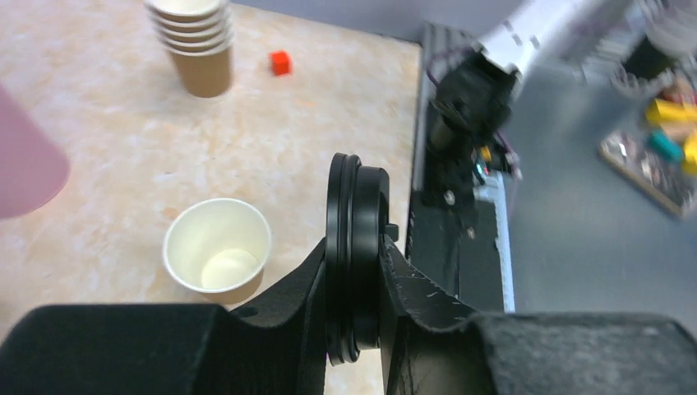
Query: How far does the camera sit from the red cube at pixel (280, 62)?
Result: It's about 53.6 centimetres away.
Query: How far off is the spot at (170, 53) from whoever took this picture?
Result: About 43.3 centimetres from the camera.
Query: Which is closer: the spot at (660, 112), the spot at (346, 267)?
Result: the spot at (346, 267)
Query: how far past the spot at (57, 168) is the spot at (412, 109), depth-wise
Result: The gap is 16.5 centimetres.
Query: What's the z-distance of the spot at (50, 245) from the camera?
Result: 36.8 centimetres.
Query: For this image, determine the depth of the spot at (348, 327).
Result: Maybe 12.2 centimetres.
